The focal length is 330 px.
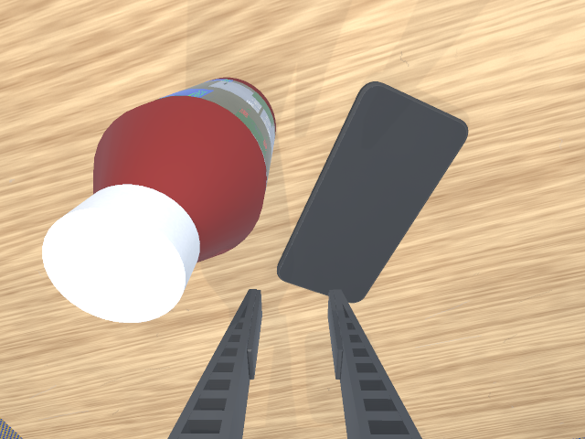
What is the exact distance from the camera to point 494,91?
0.202m

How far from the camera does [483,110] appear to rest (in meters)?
0.207

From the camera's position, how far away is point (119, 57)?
7.58 inches

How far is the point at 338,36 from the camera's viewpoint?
0.618 ft

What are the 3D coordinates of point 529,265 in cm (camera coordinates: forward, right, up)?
(26.0, 18.5, -3.6)

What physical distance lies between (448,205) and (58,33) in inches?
10.43

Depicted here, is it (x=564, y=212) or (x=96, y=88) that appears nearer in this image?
(x=96, y=88)

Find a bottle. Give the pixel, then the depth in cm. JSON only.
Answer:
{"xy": [144, 230], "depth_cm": 6.7}

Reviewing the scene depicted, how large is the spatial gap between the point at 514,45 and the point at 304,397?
12.99 inches

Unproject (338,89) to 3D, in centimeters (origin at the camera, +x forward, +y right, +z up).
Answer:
(20.1, 2.8, 7.9)

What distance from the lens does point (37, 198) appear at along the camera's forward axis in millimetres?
232

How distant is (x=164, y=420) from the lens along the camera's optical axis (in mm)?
345

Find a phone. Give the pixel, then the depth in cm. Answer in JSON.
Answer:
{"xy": [370, 191], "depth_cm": 22.2}

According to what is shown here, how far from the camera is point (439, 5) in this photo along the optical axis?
18.2 cm

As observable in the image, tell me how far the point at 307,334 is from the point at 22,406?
300 millimetres

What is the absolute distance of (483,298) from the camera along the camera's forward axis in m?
0.274

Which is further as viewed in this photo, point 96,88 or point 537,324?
point 537,324

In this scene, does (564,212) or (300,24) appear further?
(564,212)

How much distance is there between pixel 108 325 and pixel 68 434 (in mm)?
176
